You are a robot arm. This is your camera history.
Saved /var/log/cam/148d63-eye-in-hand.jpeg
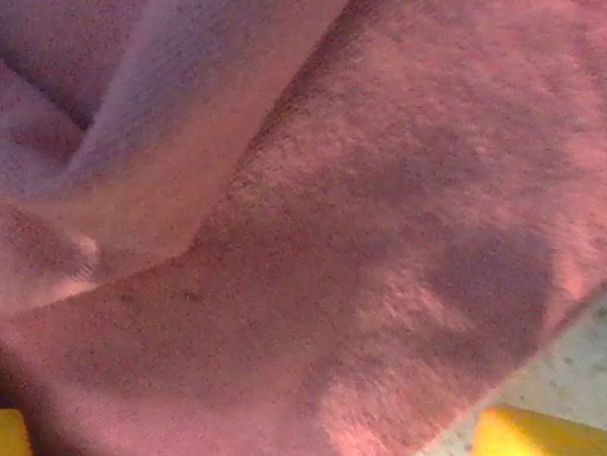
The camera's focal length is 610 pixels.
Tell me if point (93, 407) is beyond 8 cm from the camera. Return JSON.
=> {"estimate": true}
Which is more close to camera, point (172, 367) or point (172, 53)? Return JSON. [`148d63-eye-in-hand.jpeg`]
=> {"estimate": "point (172, 53)"}
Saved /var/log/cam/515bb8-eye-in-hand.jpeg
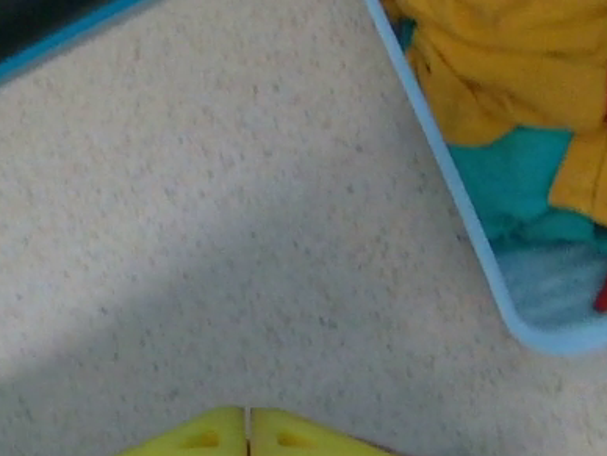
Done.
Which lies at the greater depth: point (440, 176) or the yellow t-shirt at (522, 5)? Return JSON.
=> {"estimate": "point (440, 176)"}
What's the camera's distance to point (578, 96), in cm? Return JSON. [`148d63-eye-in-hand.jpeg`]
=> {"estimate_cm": 8.8}
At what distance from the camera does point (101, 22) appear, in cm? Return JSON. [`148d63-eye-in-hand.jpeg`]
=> {"estimate_cm": 9.3}
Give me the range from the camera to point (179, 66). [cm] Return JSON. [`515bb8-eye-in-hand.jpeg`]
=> {"estimate_cm": 42.8}
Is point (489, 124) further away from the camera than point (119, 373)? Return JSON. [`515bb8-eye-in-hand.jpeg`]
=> {"estimate": false}
